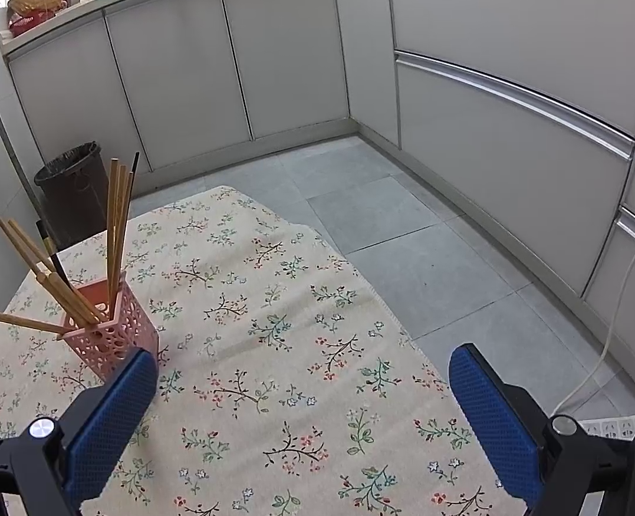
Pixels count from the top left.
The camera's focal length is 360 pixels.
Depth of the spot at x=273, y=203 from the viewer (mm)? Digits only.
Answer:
1125
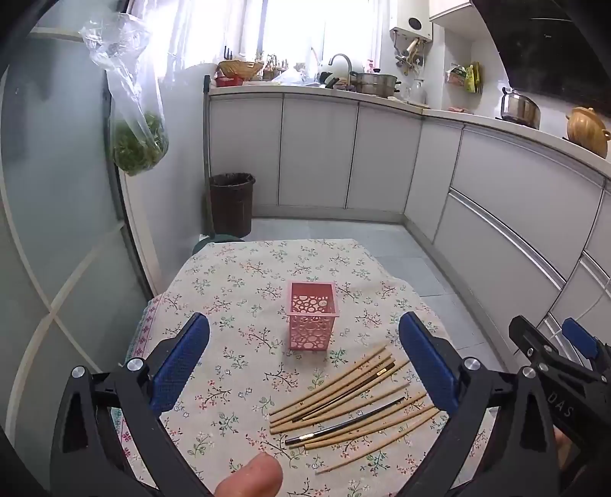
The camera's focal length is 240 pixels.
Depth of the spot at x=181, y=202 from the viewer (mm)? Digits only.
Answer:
878
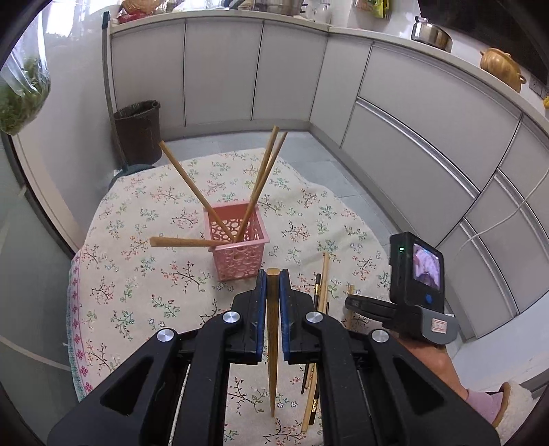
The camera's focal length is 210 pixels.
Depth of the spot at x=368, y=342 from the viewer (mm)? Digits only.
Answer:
64
